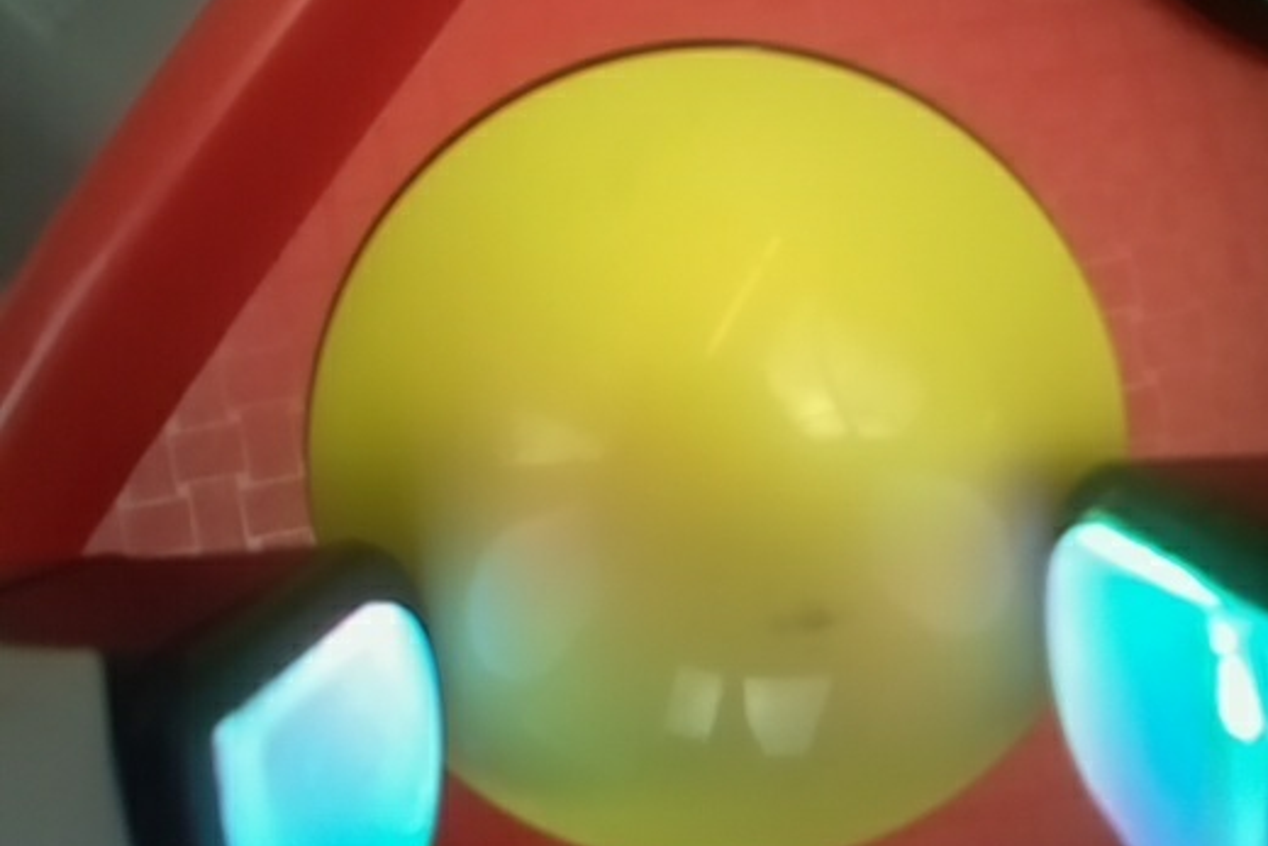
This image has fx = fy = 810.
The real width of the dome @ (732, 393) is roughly 62 mm.
